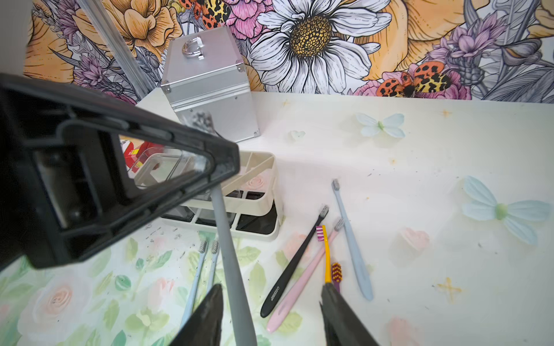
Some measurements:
Guess how far the slim grey plastic toothbrush near column 362, row 275 is from the lens. I need it in centimetres. Roughly is fine.
Answer:
27 centimeters
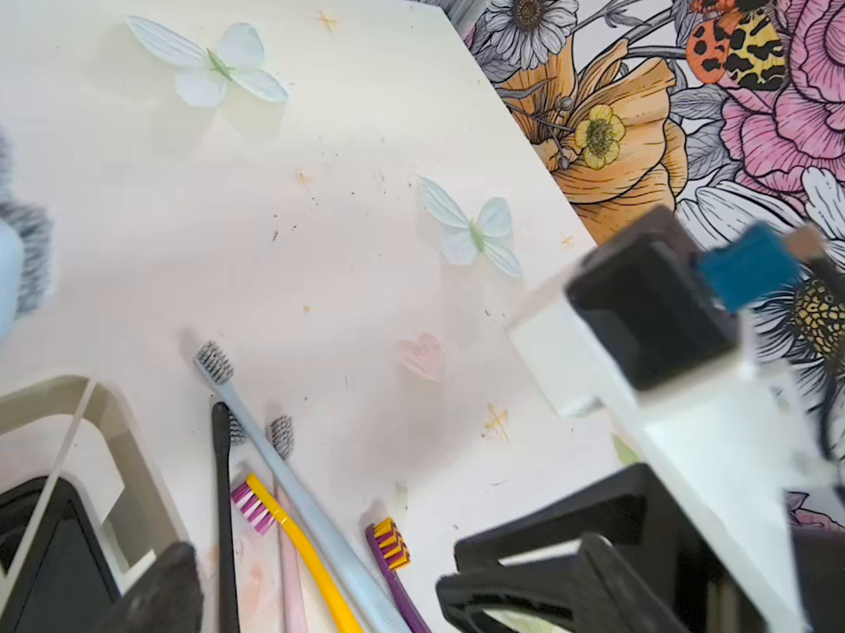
Guess how far the grey toothbrush near column 362, row 592 is from the lens. I need it in centimetres. Roughly is fine.
Answer:
27 centimeters
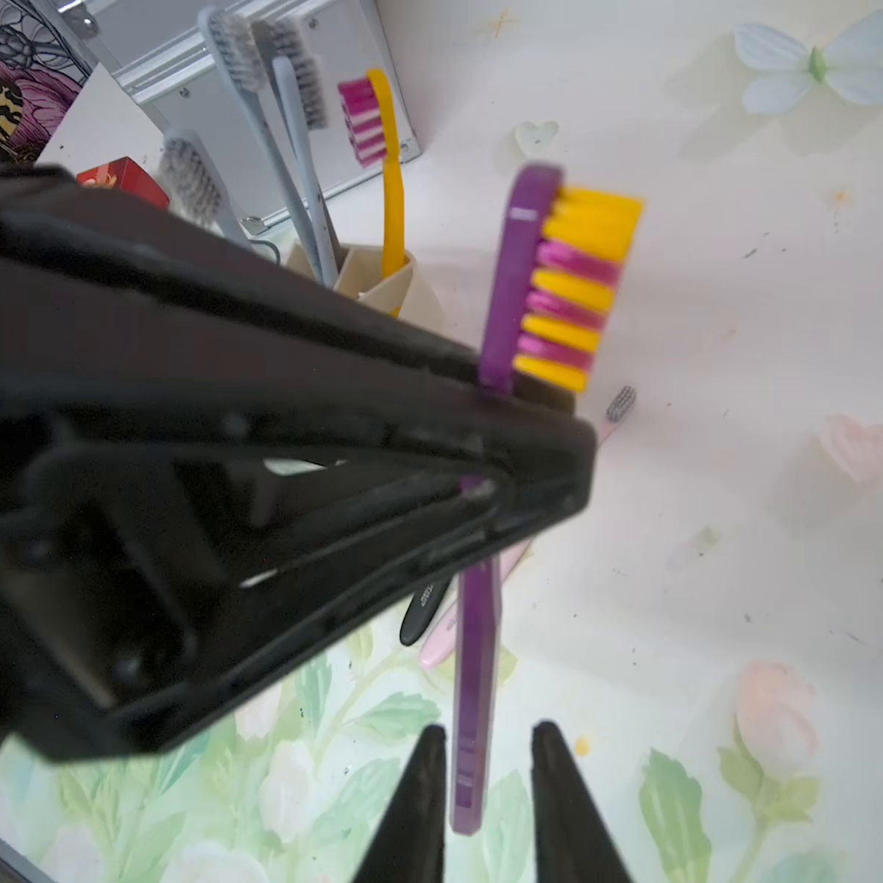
Guess how far the toothbrush near column 570, row 228 is from the lens. I need it in centimetres. Roughly is fine.
Answer:
7 centimeters
